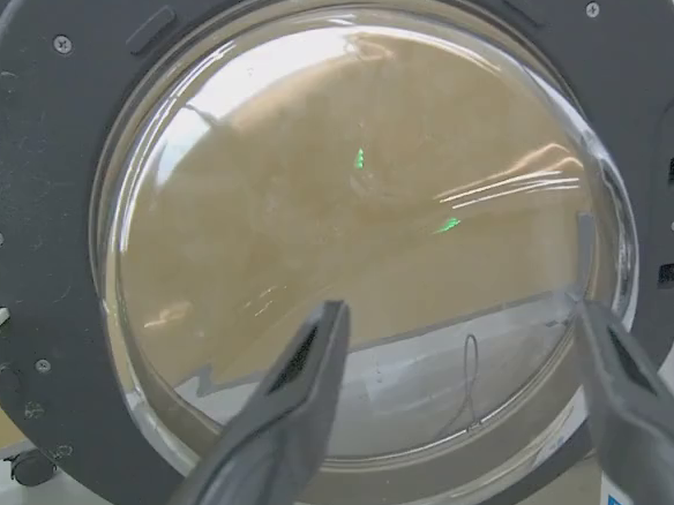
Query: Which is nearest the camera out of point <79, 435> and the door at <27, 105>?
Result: Of the two, point <79, 435> and the door at <27, 105>, the one nearest the camera is the door at <27, 105>.
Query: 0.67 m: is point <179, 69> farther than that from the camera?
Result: no
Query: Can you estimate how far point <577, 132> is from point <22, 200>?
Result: Point <22, 200> and point <577, 132> sit about 0.294 m from each other.
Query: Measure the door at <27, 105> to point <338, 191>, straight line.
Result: The door at <27, 105> and point <338, 191> sit about 0.152 m from each other.
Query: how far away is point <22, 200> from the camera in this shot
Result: The depth at point <22, 200> is 0.320 m.
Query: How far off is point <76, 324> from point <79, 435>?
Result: As the crow flies, point <79, 435> to point <76, 324> is 0.075 m.
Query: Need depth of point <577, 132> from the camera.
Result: The distance from the camera to point <577, 132> is 0.303 m.
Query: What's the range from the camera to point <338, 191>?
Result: The range from the camera to point <338, 191> is 0.303 m.
